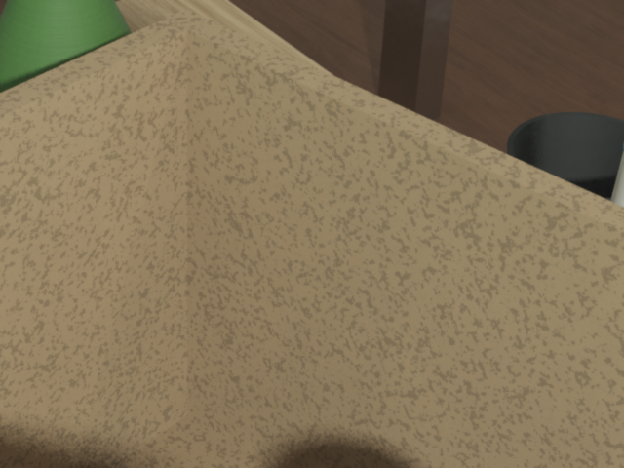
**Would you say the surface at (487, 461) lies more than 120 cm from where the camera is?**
Nope.

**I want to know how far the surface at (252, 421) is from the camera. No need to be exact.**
Approximately 71 cm.

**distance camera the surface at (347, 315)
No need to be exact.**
Approximately 63 cm.

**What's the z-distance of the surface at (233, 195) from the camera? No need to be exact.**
Approximately 65 cm.

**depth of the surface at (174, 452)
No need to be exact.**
Approximately 73 cm.

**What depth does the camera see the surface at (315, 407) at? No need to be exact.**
Approximately 68 cm.

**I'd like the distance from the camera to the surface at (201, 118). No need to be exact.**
Approximately 64 cm.

